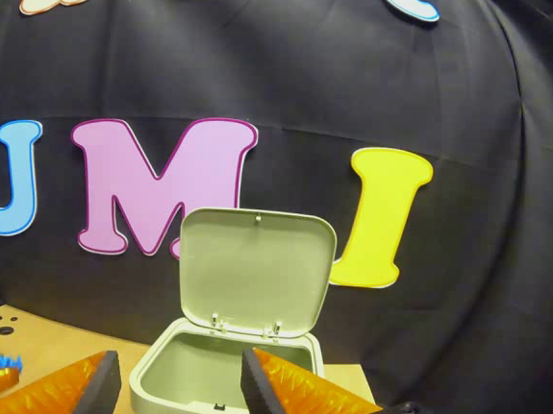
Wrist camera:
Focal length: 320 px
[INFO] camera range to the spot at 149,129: 494 mm.
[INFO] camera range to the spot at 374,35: 483 mm.
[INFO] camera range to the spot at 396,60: 494 mm.
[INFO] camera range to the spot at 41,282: 583 mm.
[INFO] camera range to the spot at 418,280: 599 mm.
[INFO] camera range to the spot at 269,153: 520 mm.
